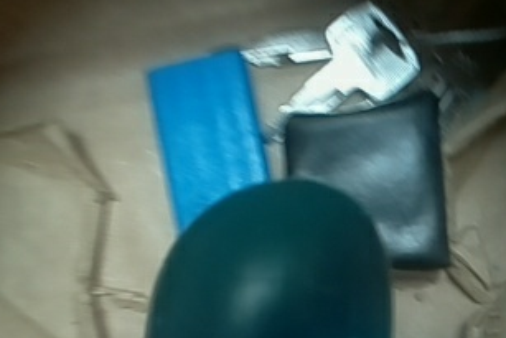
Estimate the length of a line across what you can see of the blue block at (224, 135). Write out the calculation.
True size ≈ 2.9 cm
Edge pixels: (161, 150), (259, 128)
Size in pixels = sqrt((259 - 161)^2 + (150 - 128)^2) = 100 px
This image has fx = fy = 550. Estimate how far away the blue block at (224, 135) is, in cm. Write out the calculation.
Depth = focal length * true size / size in pixels = 550 * 2.9 / 100 = 15.9 cm
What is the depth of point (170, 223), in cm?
16.9
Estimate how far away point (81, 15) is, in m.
0.155
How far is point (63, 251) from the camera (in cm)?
17.2
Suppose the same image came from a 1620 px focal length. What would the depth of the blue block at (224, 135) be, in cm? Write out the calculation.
Depth = focal length * true size / size in pixels = 1620 * 2.9 / 100 = 47.0 cm
